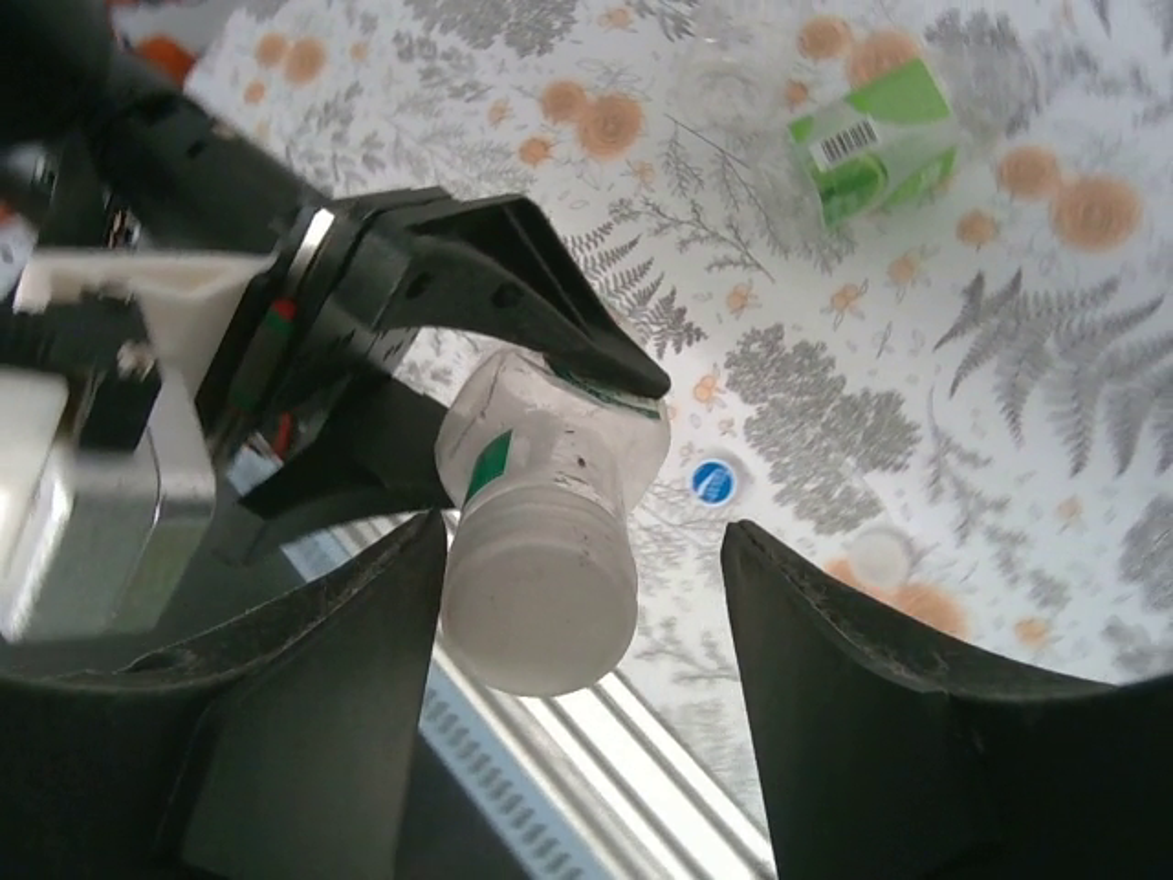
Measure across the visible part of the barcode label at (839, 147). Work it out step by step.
Physical span: about 3.1 cm
Opposite edges: (817, 159), (874, 130)
Span in the image = sqrt((874 - 817)^2 + (159 - 130)^2) = 64 px
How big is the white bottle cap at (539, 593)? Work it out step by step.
Physical span: about 4.3 cm
Opposite edges: (539, 488), (539, 695)
Span in the image = 695 - 488 = 207 px
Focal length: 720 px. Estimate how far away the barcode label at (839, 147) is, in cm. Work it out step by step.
Depth = focal length * physical span / span in the image = 720 * 3.1 / 64 = 34.9 cm
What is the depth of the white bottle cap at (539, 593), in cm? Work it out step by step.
Depth = focal length * physical span / span in the image = 720 * 4.3 / 207 = 15.0 cm
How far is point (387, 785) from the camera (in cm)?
10.9
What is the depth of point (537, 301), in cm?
19.4
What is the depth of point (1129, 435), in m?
0.367
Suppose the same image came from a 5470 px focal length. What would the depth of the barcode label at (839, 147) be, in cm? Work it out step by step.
Depth = focal length * physical span / span in the image = 5470 * 3.1 / 64 = 265.0 cm
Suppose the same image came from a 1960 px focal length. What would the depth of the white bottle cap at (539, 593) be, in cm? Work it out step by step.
Depth = focal length * physical span / span in the image = 1960 * 4.3 / 207 = 40.7 cm
